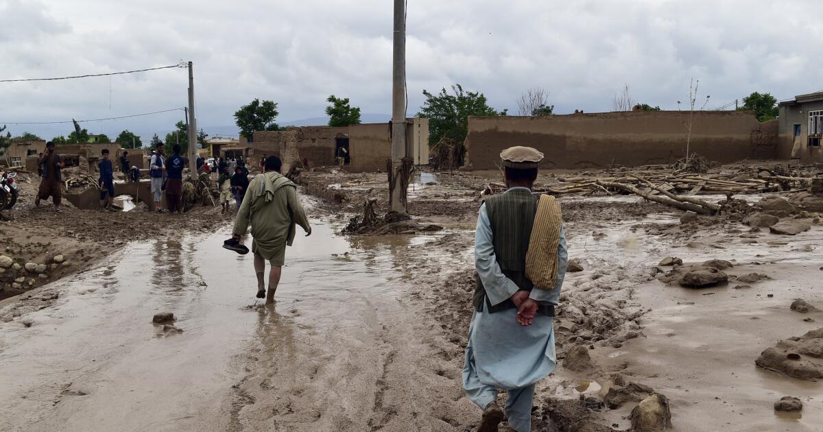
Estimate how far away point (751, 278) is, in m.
5.867
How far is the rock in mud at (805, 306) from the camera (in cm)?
491.8
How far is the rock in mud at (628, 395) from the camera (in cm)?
377.7
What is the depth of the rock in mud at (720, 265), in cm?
639.8
